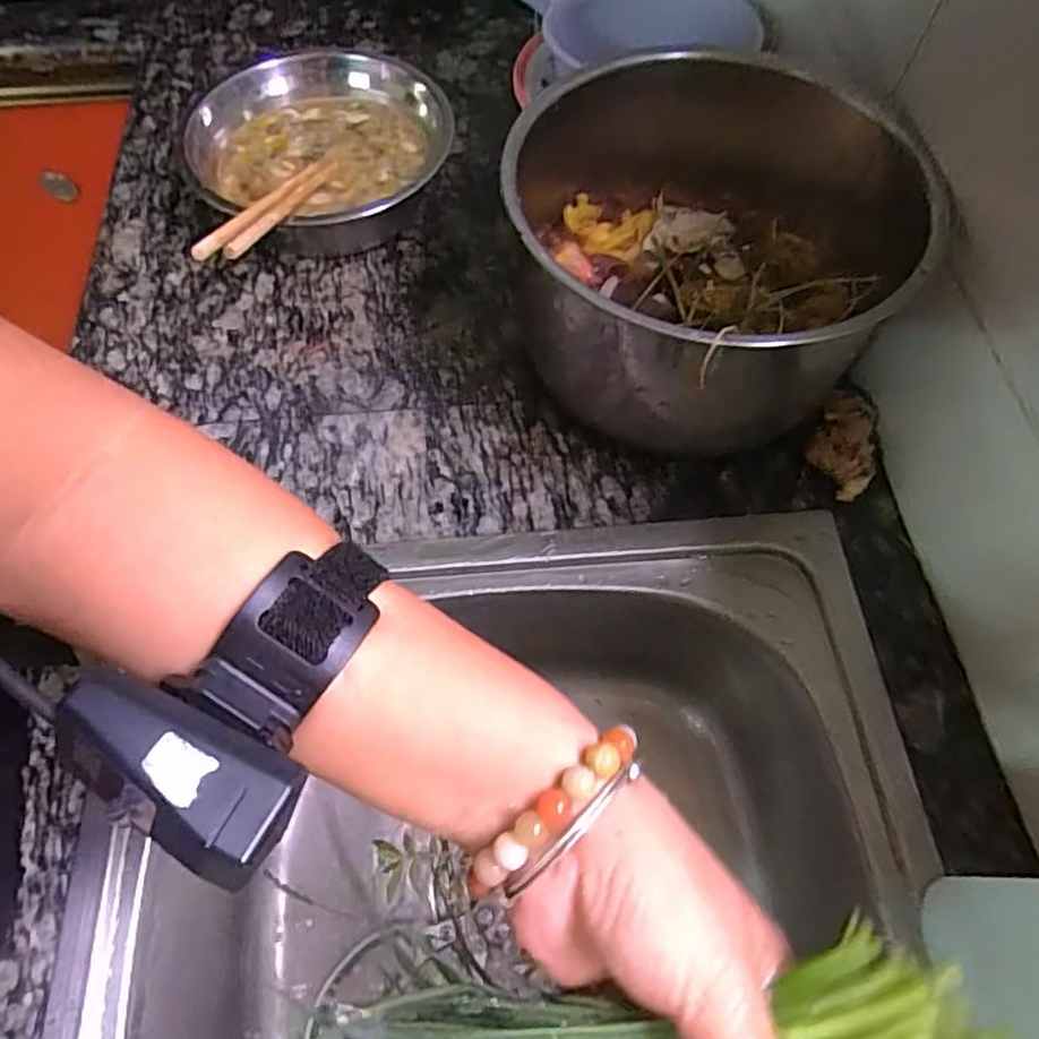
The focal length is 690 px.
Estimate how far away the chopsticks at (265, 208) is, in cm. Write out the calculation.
Endpoints: (198, 262), (335, 164)
Real size ≈ 11.2 cm
Size in the image = √((335 - 198)² + (262 - 164)²) = 168 px
Depth = focal length × real size / size in the image = 690 × 11.2 / 168 = 46.0 cm
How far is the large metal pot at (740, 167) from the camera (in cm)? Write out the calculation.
Endpoints: (500, 195), (949, 198)
Real size ≈ 28.1 cm
Size in the image = √((949 - 500)² + (198 - 195)²) = 449 px
Depth = focal length × real size / size in the image = 690 × 28.1 / 449 = 43.2 cm
